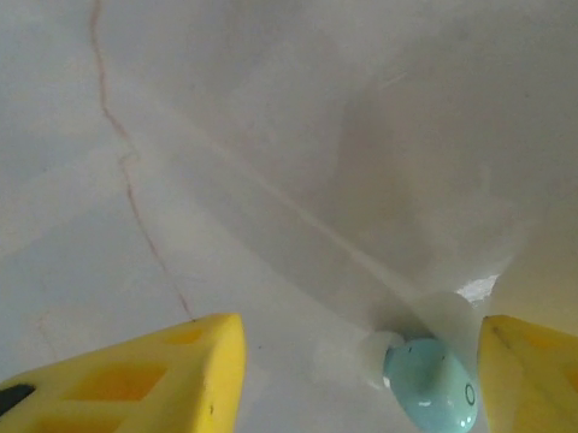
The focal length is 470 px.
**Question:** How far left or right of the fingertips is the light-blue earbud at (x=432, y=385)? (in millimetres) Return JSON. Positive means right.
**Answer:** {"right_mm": 14}

